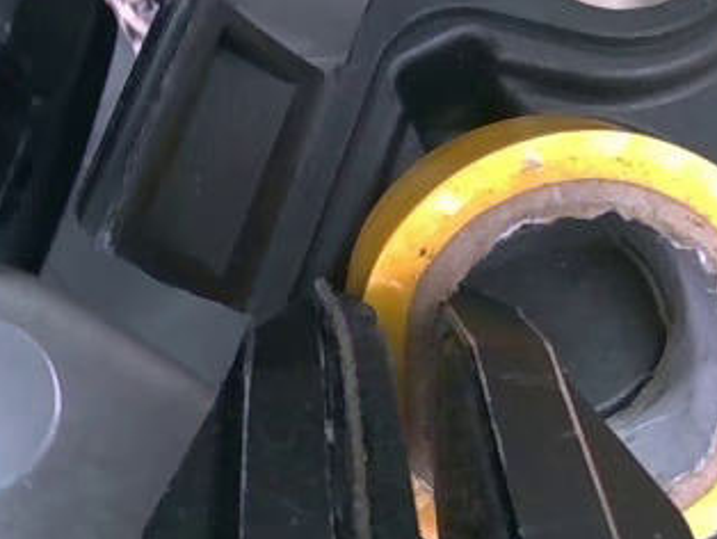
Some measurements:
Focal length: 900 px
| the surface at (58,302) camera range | 0.28 metres |
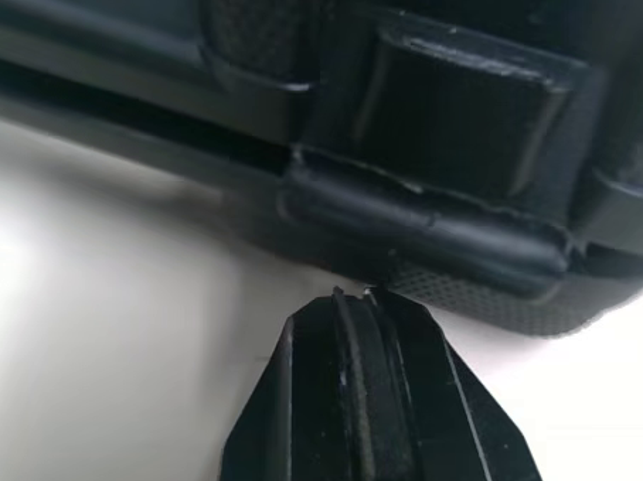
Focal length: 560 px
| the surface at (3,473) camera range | 0.08 metres |
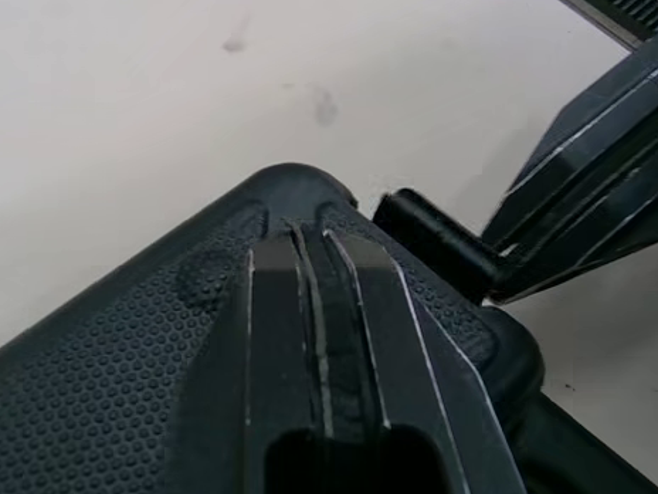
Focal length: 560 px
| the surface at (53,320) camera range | 0.10 metres |
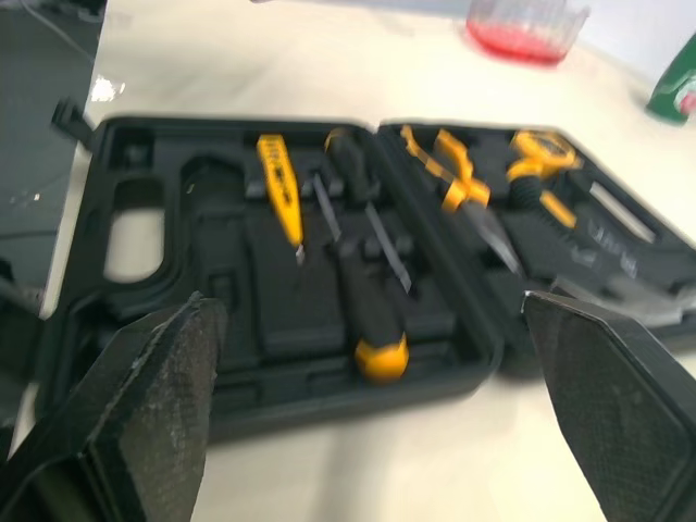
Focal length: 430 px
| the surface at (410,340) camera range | 0.21 metres |
